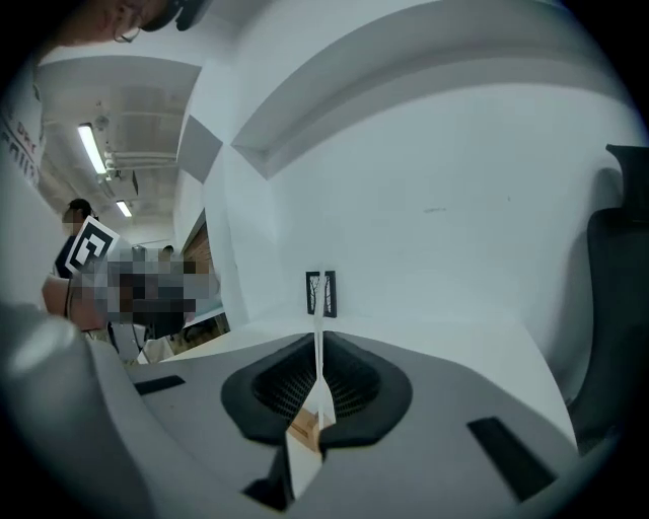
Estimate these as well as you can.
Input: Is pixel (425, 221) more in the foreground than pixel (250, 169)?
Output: yes
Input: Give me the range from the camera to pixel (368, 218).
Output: The depth is 0.395 meters.
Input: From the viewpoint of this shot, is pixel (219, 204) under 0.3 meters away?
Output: no
